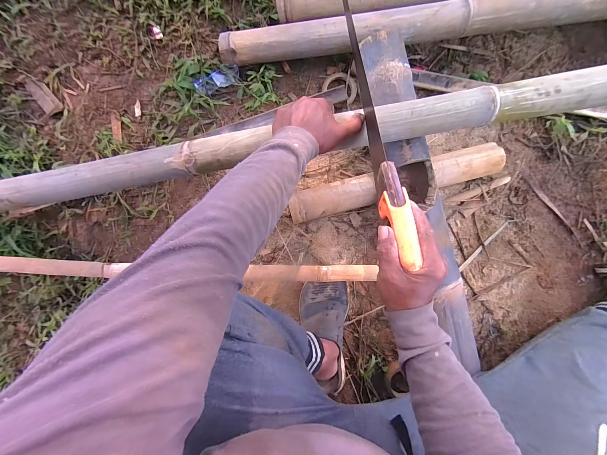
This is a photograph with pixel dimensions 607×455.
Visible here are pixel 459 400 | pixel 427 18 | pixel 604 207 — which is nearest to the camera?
pixel 459 400

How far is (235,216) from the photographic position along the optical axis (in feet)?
0.817

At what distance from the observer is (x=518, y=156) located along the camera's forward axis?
0.633 metres

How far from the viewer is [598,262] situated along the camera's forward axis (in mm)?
607

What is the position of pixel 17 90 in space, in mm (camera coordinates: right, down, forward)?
(-724, -346, 649)

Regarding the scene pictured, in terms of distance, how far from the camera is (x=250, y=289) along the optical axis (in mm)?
621

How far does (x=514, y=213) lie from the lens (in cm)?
61.6

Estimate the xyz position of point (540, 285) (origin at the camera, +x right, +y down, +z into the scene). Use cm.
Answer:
(56.3, 13.7, 61.0)

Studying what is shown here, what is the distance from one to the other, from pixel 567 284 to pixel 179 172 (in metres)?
0.895

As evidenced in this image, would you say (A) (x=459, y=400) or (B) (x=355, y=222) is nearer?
(A) (x=459, y=400)

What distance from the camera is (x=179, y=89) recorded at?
632 mm

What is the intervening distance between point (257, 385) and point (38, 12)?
1051mm

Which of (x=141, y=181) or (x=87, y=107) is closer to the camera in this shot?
(x=141, y=181)

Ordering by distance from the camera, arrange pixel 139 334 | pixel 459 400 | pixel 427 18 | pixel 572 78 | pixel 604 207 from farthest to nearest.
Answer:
pixel 604 207
pixel 427 18
pixel 572 78
pixel 459 400
pixel 139 334

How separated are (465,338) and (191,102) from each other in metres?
0.792

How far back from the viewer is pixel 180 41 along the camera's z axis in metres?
0.656

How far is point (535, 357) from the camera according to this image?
49.0cm

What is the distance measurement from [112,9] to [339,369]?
105.4cm

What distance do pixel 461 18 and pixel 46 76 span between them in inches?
39.08

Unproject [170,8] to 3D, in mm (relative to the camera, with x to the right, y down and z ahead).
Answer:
(-342, -563, 659)

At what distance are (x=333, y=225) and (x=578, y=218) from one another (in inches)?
23.13

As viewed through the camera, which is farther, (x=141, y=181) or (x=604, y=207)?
(x=604, y=207)

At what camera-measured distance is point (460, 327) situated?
48.4 centimetres
